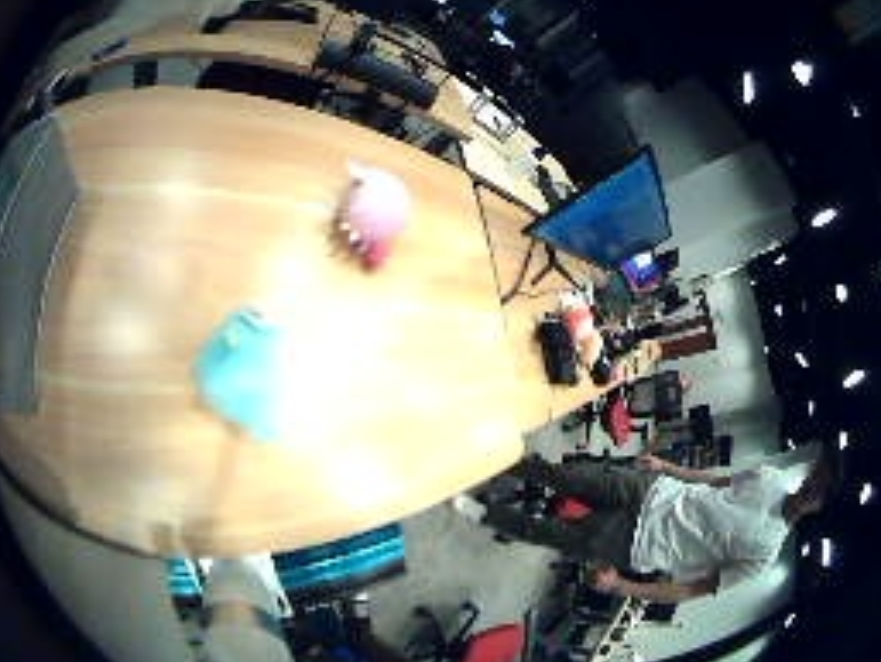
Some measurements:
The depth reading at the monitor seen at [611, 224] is 65 cm.
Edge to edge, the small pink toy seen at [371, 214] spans 10 cm.
